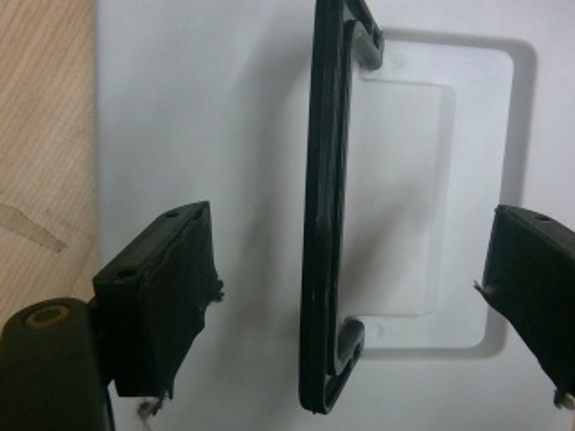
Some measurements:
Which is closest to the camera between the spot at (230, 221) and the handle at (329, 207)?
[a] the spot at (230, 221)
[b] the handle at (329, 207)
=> b
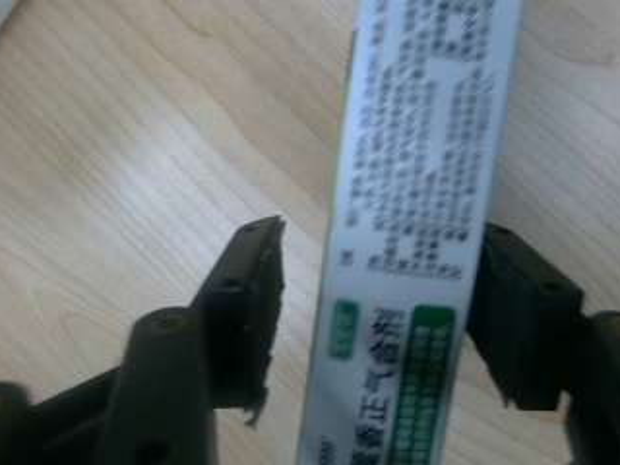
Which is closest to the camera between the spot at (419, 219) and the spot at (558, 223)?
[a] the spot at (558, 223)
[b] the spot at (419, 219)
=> b
